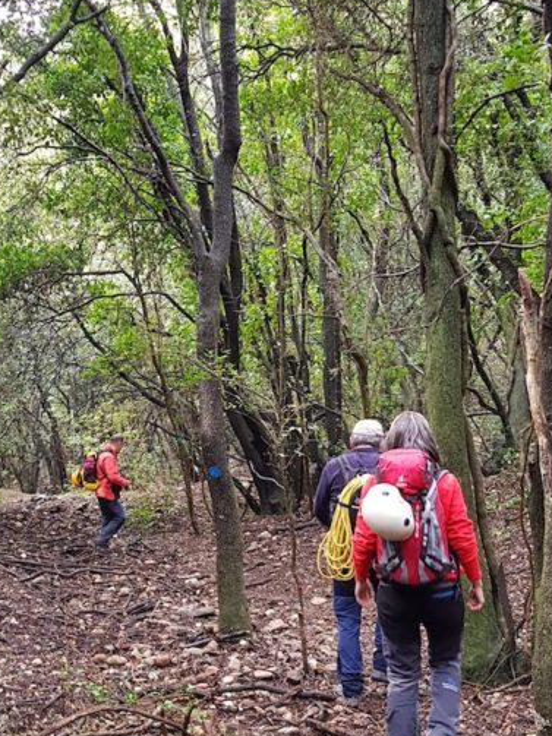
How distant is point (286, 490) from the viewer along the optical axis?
6.75 meters

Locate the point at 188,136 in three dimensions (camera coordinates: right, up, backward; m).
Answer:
(-1.15, 2.94, -12.05)

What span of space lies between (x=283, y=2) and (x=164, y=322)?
4.93 meters

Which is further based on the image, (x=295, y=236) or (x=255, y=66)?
(x=295, y=236)

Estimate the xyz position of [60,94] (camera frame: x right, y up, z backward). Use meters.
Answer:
(-2.69, 3.39, -11.56)

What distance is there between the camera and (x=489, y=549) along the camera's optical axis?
6492 mm

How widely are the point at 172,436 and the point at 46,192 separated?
4.09m

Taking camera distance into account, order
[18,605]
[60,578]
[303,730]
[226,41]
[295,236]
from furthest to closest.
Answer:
1. [295,236]
2. [60,578]
3. [18,605]
4. [226,41]
5. [303,730]

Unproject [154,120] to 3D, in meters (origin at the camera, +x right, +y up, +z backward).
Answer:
(-1.60, 3.18, -12.15)

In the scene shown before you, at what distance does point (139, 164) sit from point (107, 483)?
179 inches

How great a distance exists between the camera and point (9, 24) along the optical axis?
26.7 ft

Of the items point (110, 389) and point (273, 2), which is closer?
point (273, 2)

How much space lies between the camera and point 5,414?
51.9ft

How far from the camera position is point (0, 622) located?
858cm

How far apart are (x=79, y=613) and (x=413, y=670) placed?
5.28 meters

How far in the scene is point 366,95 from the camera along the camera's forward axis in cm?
1122

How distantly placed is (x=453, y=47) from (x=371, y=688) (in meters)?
4.41

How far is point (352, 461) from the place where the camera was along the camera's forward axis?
667 centimetres

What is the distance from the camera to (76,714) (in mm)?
5340

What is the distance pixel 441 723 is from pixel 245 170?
31.7 feet

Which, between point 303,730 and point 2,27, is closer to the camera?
point 303,730

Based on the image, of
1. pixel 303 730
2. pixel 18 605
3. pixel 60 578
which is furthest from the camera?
pixel 60 578

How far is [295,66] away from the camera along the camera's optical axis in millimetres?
12141
